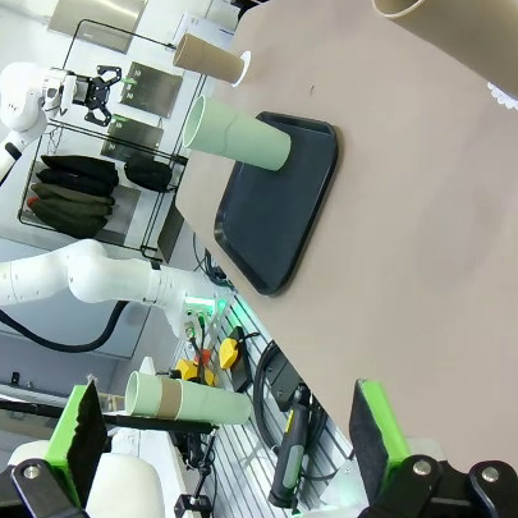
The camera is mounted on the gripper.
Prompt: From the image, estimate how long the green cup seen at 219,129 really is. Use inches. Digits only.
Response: 6.8

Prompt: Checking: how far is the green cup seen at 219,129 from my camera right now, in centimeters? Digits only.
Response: 66.7

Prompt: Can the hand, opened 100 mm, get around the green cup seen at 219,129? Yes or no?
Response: Yes

